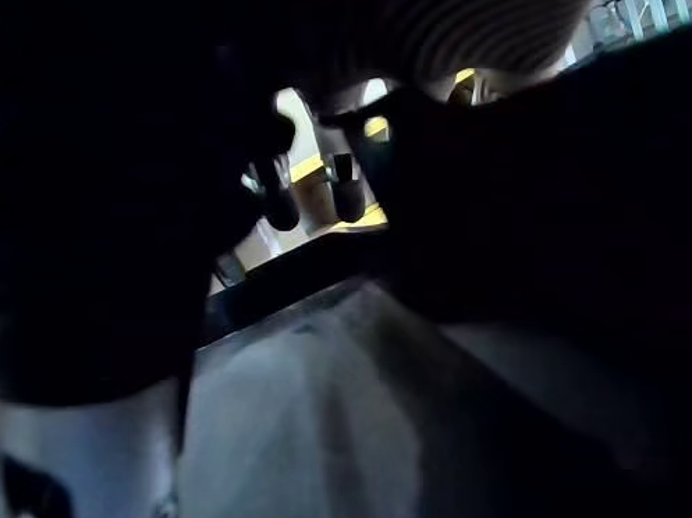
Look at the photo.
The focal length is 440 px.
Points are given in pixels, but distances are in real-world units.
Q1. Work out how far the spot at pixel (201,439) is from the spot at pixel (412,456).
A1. 2.8 in

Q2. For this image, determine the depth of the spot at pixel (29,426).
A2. 2.7 in

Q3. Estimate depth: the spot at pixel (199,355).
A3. 8.0 in

